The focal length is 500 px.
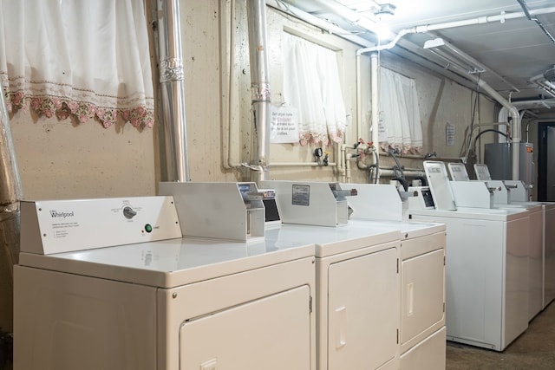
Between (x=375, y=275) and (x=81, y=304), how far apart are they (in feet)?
3.89

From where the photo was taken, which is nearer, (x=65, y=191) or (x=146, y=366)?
(x=146, y=366)

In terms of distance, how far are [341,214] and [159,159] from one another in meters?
0.96

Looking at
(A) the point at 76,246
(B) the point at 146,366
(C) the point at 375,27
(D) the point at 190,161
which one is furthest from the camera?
(C) the point at 375,27

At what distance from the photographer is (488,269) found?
3.61 metres

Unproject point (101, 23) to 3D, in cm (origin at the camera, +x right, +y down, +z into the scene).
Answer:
(-80, -73, 225)

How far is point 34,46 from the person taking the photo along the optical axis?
77.7 inches

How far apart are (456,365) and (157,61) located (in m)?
2.74

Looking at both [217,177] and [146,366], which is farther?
[217,177]

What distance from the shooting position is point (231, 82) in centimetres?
293

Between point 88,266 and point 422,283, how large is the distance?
1.73m

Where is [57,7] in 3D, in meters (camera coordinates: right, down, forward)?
(-0.91, -0.74, 2.06)

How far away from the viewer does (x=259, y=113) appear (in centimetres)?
291

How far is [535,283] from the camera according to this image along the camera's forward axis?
433 cm

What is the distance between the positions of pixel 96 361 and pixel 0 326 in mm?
760

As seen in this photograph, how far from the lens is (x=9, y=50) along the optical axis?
6.23ft

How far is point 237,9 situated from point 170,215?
1.55 metres

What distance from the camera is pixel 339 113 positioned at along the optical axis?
386 centimetres

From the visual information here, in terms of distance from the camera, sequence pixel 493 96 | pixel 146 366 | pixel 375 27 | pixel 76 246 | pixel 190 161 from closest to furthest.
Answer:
pixel 146 366 → pixel 76 246 → pixel 190 161 → pixel 375 27 → pixel 493 96

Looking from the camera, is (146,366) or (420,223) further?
(420,223)

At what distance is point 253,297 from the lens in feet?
4.93

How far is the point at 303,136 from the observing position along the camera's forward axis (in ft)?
11.7

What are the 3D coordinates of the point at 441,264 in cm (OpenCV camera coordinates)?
(92, 45, 278)
